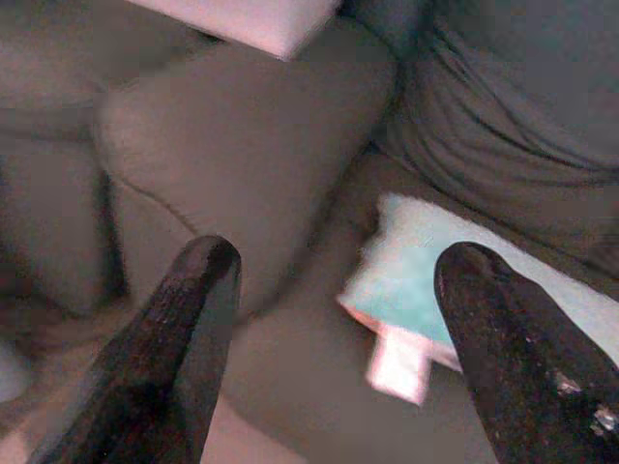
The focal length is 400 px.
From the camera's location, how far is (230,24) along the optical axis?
0.457 m

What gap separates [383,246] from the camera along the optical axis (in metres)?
0.417

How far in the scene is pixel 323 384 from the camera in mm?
396

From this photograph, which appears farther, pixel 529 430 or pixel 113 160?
pixel 113 160

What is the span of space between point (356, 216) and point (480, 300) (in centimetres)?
46.3

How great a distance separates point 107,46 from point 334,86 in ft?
0.867

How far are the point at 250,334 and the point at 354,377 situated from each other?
0.115 meters

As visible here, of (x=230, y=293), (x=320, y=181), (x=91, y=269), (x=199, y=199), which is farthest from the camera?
(x=91, y=269)

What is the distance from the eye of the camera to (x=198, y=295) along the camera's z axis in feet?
0.235

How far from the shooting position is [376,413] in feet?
1.298

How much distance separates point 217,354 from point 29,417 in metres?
0.765

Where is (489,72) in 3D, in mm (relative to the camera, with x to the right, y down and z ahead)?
(284, -259, 629)

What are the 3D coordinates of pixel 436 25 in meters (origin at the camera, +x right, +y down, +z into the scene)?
(0.207, -0.349, 0.657)

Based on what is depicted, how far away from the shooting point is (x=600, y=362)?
60 mm

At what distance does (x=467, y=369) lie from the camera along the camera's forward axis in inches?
3.40

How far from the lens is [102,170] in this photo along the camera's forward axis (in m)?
0.407

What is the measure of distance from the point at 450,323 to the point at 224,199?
0.893 feet

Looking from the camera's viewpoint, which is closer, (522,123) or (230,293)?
(230,293)

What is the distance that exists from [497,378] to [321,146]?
399 millimetres

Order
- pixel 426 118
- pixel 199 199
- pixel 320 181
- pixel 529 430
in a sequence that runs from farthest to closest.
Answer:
pixel 426 118 → pixel 320 181 → pixel 199 199 → pixel 529 430

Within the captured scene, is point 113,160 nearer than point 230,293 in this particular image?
No

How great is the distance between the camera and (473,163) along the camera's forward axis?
0.671 m

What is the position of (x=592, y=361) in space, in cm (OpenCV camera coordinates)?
(4.3, 2.0, 6.0)
